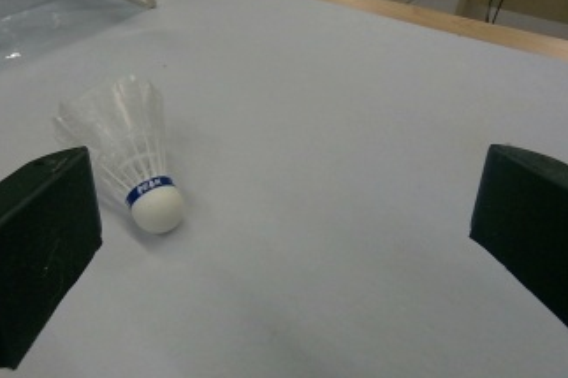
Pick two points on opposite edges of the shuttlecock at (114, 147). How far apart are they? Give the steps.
Physical size: about 6.7 cm
Opposite edges: (101, 84), (128, 210)
Size in the image = sqrt((128 - 101)^2 + (210 - 84)^2) = 129 px
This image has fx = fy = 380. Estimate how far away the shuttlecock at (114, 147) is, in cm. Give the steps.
Depth = focal length * physical size / size in the image = 380 * 6.7 / 129 = 19.7 cm
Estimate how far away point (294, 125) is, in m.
0.26
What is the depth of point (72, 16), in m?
0.41
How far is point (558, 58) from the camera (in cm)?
32.0
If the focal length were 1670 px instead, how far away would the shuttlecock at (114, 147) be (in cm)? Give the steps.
Depth = focal length * physical size / size in the image = 1670 * 6.7 / 129 = 86.7 cm
